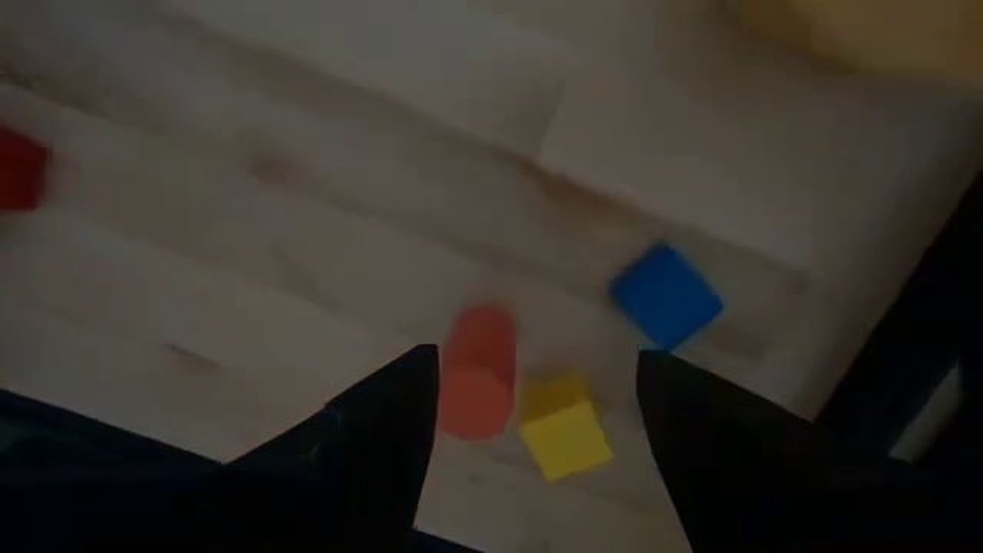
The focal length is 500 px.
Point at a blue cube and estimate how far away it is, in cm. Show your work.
Pixel: (665, 295)
Edges: (633, 263), (697, 330)
Size in the image = √((697 - 633)² + (330 - 263)²) = 93 px
Physical size ≈ 3.8 cm
Distance = focal length × physical size / size in the image = 500 × 3.8 / 93 = 20.4 cm
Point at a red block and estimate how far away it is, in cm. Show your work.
Pixel: (19, 169)
Edges: (24, 137), (24, 209)
Size in the image = 209 - 137 = 72 px
Physical size ≈ 3.1 cm
Distance = focal length × physical size / size in the image = 500 × 3.1 / 72 = 21.5 cm
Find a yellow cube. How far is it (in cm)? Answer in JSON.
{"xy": [561, 433], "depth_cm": 21.1}
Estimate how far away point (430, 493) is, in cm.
26.0
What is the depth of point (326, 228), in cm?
21.6
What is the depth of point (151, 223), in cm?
22.0
